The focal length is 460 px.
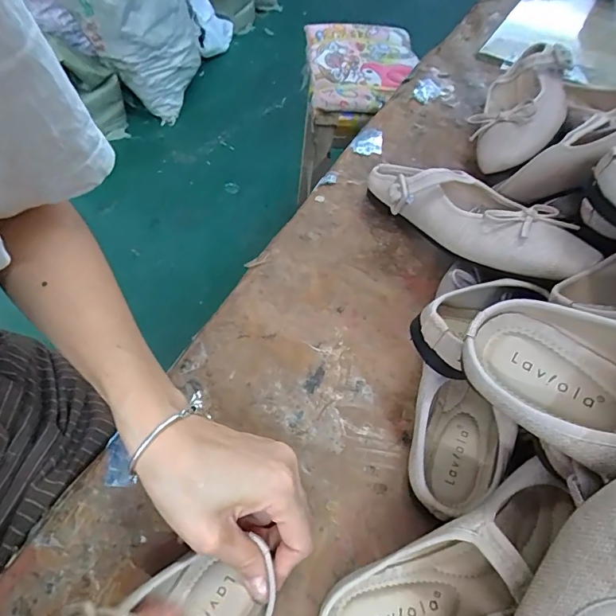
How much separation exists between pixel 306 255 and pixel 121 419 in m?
0.24

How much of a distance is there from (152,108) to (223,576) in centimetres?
179.3

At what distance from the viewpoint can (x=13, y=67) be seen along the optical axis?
22.7 centimetres

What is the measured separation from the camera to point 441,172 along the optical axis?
38.9cm

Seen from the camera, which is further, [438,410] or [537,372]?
[438,410]

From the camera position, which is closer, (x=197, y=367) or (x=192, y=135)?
(x=197, y=367)

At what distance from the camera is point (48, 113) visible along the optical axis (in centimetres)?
25.3

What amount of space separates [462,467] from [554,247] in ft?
0.57

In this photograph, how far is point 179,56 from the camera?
1.68 m

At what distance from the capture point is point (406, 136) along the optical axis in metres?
0.56

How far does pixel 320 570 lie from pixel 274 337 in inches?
6.95

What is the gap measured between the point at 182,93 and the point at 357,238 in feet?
5.20

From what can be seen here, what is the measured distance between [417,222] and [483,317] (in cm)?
18.1

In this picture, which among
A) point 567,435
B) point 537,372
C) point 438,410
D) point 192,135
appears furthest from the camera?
point 192,135

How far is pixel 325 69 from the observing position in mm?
1000

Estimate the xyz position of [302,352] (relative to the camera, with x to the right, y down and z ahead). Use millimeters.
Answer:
(-5, 38, 385)

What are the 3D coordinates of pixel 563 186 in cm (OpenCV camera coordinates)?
(21.9, -10.4, 39.3)

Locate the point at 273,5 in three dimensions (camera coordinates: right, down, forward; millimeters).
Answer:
(-181, -1582, 2400)

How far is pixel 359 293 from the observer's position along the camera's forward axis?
1.391 feet

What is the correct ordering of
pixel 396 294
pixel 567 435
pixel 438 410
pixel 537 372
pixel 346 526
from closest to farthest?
pixel 567 435 → pixel 537 372 → pixel 346 526 → pixel 438 410 → pixel 396 294

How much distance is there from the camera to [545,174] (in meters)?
0.39

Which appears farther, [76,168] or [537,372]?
[76,168]

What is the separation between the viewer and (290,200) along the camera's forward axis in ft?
4.95
